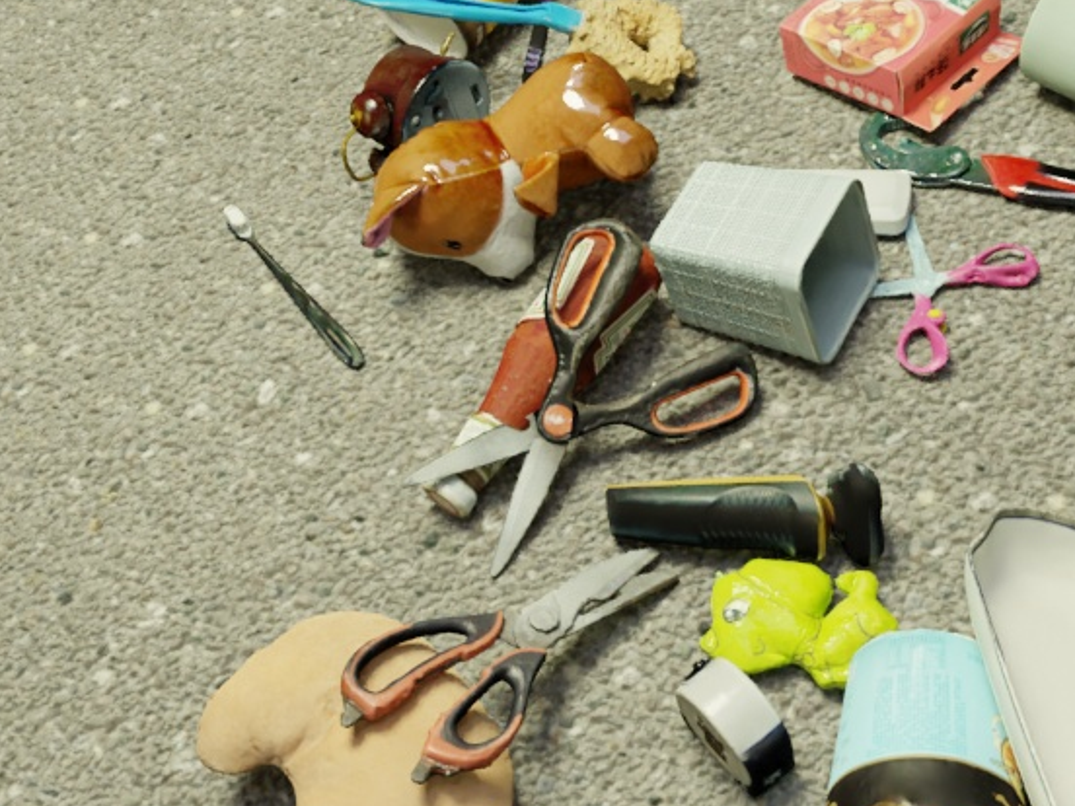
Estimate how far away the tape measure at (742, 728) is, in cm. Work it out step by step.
Opposite edges: (692, 671), (785, 775)
Real span parallel to the image plane ≈ 7.4 cm
Span in pixels = √((785 - 692)² + (775 - 671)²) = 140 px
Focal length ≈ 1790 px
Distance from the camera = focal length · real span / span in pixels = 1790 · 7.4 / 140 = 94.6 cm
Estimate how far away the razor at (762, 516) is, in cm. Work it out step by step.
Opposite edges: (606, 514), (882, 514)
Real span parallel to the image plane ≈ 15.9 cm
Span in pixels = 882 - 606 = 276 px
Distance from the camera = focal length · real span / span in pixels = 1790 · 15.9 / 276 = 103.1 cm
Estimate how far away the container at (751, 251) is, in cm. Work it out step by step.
Opposite edges: (652, 251), (878, 251)
Real span parallel to the image plane ≈ 14.0 cm
Span in pixels = 878 - 652 = 226 px
Distance from the camera = focal length · real span / span in pixels = 1790 · 14.0 / 226 = 110.9 cm
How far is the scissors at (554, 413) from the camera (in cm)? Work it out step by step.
Opposite edges: (410, 483), (651, 253)
Real span parallel to the image plane ≈ 20.0 cm
Span in pixels = √((651 - 410)² + (483 - 253)²) = 333 px
Distance from the camera = focal length · real span / span in pixels = 1790 · 20.0 / 333 = 107.5 cm
